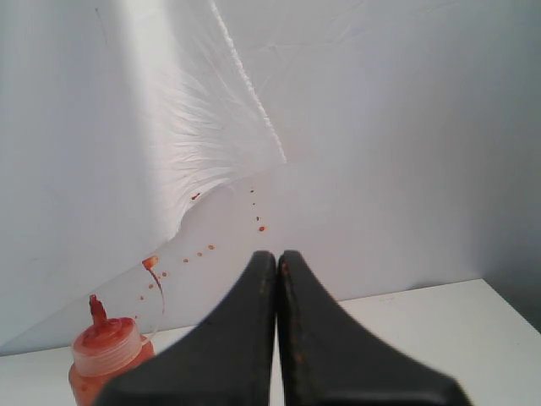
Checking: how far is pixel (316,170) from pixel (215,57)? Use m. around 0.215 m
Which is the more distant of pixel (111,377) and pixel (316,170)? pixel (316,170)
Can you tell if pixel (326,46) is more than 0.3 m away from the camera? yes
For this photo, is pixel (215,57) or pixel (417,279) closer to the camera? pixel (215,57)
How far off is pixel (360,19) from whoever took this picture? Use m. around 0.562 m
